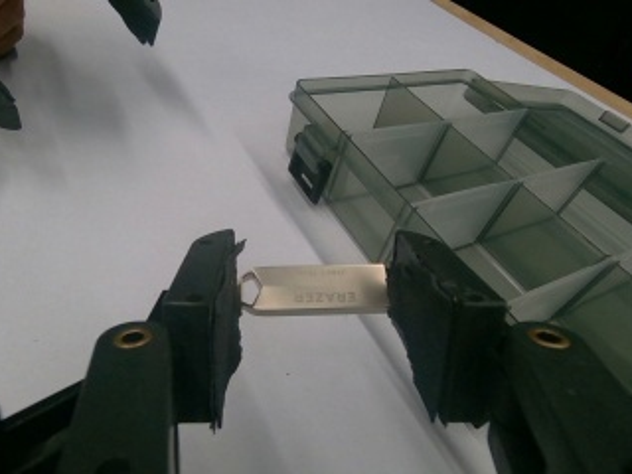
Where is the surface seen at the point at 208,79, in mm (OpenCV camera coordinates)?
(-74, -108, 290)

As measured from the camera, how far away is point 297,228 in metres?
0.207

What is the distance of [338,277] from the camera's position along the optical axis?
9.6 cm

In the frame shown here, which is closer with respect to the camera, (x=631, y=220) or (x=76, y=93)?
(x=631, y=220)

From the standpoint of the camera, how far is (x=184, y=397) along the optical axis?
0.070m

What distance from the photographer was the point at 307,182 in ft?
0.720

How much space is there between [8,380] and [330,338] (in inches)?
4.40

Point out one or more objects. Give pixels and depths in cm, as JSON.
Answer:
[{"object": "small silver metal stick", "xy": [315, 289], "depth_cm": 9.4}, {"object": "black latch", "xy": [309, 168], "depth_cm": 21.4}]

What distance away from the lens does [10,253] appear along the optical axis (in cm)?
16.2

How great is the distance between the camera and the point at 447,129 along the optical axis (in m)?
0.226

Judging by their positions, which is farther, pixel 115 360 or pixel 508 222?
pixel 508 222

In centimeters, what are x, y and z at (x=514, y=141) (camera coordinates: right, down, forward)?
(11.7, -5.7, 26.6)

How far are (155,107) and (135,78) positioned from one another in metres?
0.038

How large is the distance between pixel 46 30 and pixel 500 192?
318mm

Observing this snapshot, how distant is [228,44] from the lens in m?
0.336

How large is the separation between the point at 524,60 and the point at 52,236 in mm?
447

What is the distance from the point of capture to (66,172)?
199 mm

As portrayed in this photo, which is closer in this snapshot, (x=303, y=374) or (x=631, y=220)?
(x=303, y=374)
